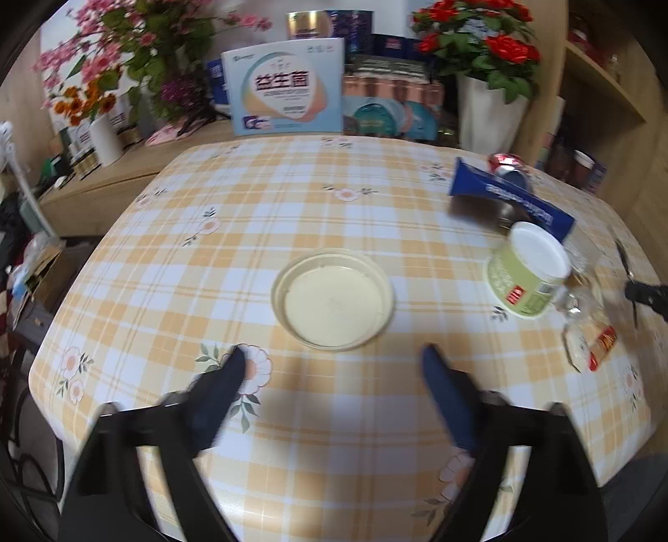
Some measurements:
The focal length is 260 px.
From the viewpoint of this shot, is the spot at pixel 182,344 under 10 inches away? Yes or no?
yes
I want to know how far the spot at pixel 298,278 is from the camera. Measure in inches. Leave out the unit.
8.6
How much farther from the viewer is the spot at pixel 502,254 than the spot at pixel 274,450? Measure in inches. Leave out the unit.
2.6
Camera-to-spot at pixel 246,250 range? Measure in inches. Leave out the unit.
9.5
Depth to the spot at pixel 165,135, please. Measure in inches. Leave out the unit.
24.3
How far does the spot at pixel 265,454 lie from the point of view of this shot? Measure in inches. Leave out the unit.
5.1
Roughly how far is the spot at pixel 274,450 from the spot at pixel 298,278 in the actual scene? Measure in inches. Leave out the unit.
5.5
